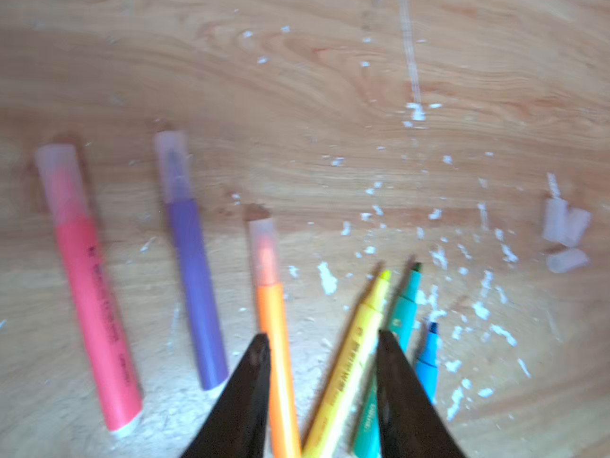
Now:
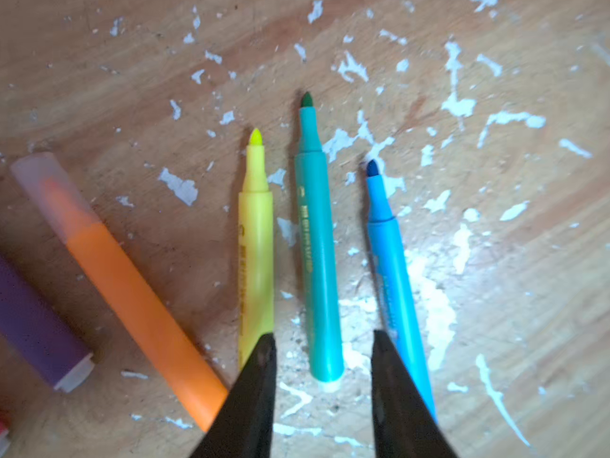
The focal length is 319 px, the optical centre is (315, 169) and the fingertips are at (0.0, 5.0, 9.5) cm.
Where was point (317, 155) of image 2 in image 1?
[413, 304]
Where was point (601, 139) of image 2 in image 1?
[536, 369]
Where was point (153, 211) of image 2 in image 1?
[306, 286]
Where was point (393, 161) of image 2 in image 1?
[440, 326]
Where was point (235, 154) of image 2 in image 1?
[364, 275]
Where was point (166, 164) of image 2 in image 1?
[326, 259]
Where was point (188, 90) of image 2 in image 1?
[357, 221]
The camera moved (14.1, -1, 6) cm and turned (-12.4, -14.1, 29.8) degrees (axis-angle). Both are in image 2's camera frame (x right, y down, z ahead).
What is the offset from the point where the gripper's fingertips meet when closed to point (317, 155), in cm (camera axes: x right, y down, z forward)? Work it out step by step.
Match in image 1: (413, 304)
Lens distortion: small
With the camera's turn undone = (413, 304) rotated by (12.4, 14.1, -29.8) degrees = (541, 152)
Shift in x = 541 - 317 = 224 px
Pixels from centre = 541 - 315 = 226 px
Depth = (focal length * move right - pixels from centre * move ahead) / shift = (319 * 14.1 - 226 * 6) / 224 = (4497.9 - 1356) / 224 = 3141.9 / 224 = 14.0 cm
Right of the camera = (x - centre x) * depth / focal length = (317 - 315) * 14.0 / 319 = 0.1 cm
Down from the camera = (y - centre y) * depth / focal length = (155 - 169) * 14.0 / 319 = -0.6 cm
From the fingertips = (right, down, depth) - fingertips = (0.1, -0.6, 14.0) - (0.0, 5.0, 9.5) = (0.1, -5.6, 4.5) cm
If I closed now, would that point be between the fingertips? no
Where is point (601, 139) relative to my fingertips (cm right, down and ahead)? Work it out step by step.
Match in image 1: (536, 369)
Lens distortion: small
With the camera's turn undone = (536, 369) rotated by (12.4, 14.1, -29.8) degrees = (726, 148)
Shift in x = 726 - 601 = 125 px
Pixels from centre = 726 - 315 = 411 px
Depth = (focal length * move right - pixels from centre * move ahead) / shift = (319 * 14.1 - 411 * 6) / 125 = (4497.9 - 2466) / 125 = 2031.9 / 125 = 16.3 cm
Right of the camera = (x - centre x) * depth / focal length = (601 - 315) * 16.3 / 319 = 14.6 cm
Down from the camera = (y - centre y) * depth / focal length = (139 - 169) * 16.3 / 319 = -1.5 cm
From the fingertips = (right, down, depth) - fingertips = (14.6, -1.5, 16.3) - (0.0, 5.0, 9.5) = (14.6, -6.5, 6.8) cm
If I closed now, would that point be between the fingertips? no
